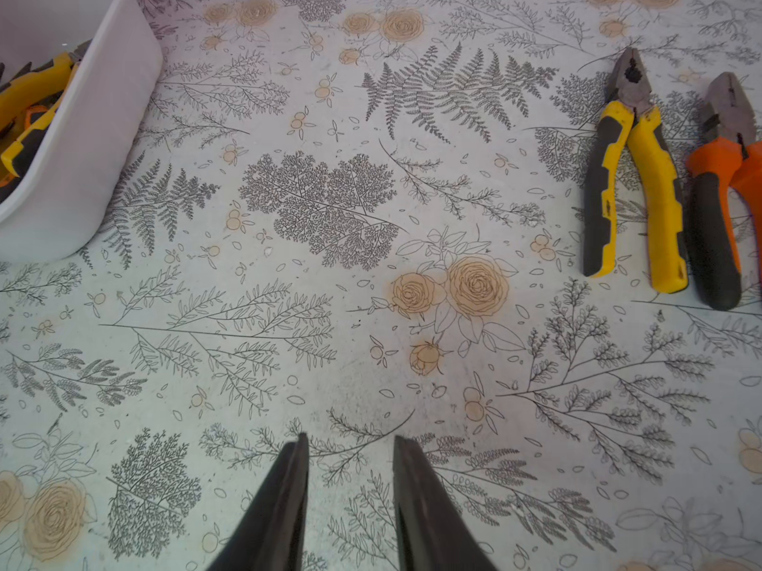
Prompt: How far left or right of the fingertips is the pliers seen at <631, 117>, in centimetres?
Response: Approximately 19.4 centimetres right.

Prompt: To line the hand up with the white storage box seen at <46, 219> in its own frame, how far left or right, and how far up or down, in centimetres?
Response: It's 19.7 centimetres left and 2.8 centimetres up in the gripper's frame.

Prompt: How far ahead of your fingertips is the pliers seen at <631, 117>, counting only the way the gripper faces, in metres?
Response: Around 0.182 metres forward.

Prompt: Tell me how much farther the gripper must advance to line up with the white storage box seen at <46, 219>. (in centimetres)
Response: 13.9 centimetres forward.

